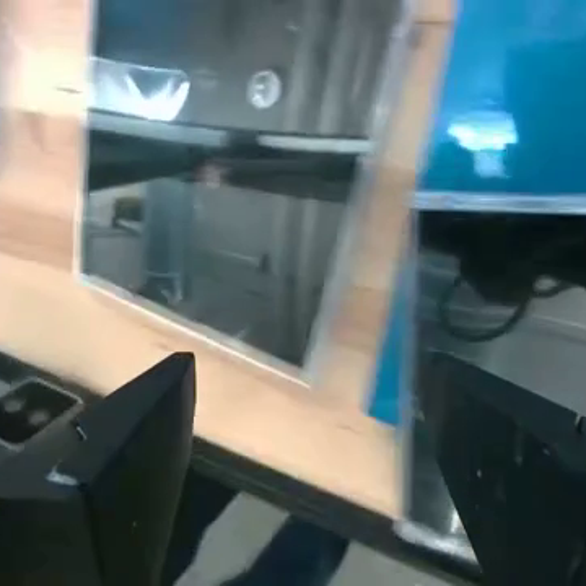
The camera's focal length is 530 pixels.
(1) Am I, at my fingertips, closer than 6.9 cm to the dark case at <565, 332>?
Solution: No
